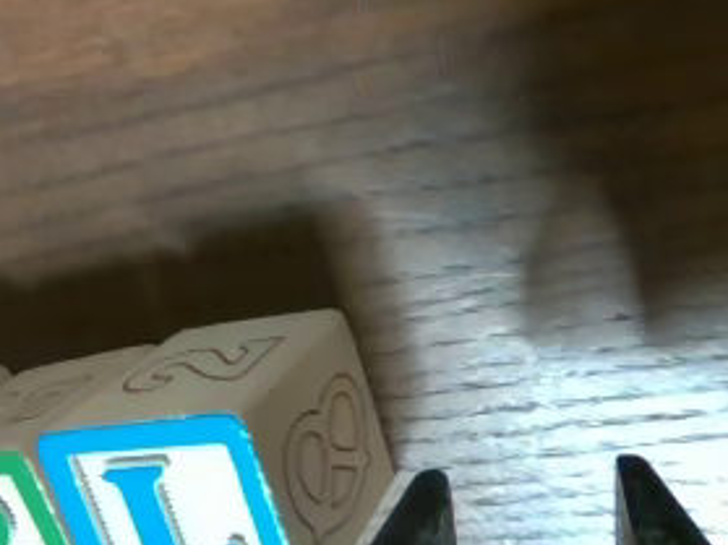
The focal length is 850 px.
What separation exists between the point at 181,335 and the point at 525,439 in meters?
0.054

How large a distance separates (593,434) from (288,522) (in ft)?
0.142

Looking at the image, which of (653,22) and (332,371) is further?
(332,371)

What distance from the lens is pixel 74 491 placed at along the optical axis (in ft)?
0.373

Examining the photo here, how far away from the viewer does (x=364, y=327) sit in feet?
0.411

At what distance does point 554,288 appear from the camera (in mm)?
112

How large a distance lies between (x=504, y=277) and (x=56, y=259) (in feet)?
0.235

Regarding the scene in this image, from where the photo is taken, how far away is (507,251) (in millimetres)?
113

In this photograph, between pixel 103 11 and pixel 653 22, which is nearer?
pixel 653 22

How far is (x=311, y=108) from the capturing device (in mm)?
116

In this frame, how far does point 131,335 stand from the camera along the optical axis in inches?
5.57

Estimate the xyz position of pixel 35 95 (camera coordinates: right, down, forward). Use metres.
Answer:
(-0.047, -0.026, 0.132)

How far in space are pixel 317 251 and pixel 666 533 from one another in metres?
0.066

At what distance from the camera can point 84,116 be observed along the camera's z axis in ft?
0.427

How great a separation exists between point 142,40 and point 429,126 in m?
0.042

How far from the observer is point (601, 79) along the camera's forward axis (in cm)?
10.0

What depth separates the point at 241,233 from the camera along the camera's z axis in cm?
12.7

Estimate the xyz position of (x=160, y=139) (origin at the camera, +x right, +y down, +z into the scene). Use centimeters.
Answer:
(-2.8, -1.9, 12.7)

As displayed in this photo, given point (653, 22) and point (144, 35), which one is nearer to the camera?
point (653, 22)

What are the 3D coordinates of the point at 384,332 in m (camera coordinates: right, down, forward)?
(0.004, 0.009, 0.124)
